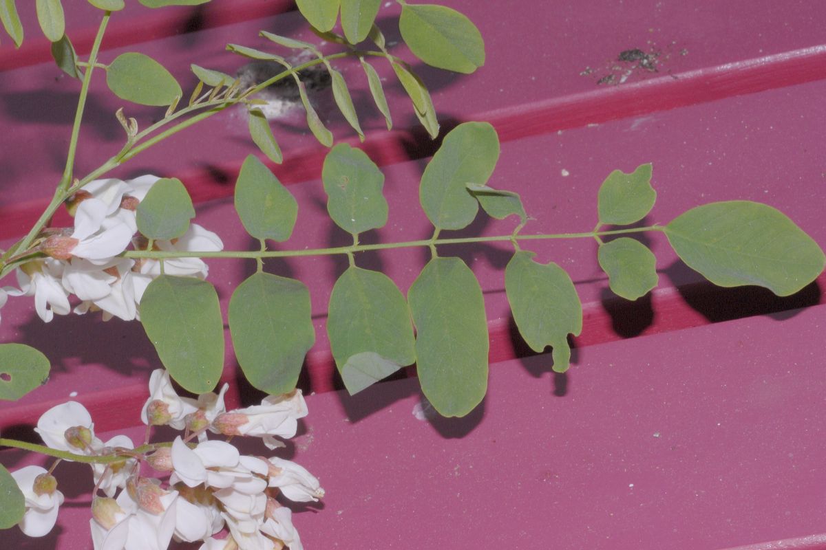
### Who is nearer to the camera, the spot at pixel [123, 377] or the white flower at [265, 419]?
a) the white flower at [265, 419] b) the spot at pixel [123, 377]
a

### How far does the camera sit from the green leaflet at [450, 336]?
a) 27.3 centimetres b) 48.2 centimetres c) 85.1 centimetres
a

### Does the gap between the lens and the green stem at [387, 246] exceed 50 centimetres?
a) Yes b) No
b

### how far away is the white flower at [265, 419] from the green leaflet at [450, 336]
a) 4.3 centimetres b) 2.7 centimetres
a

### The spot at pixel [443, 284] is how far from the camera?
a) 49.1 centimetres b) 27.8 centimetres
b

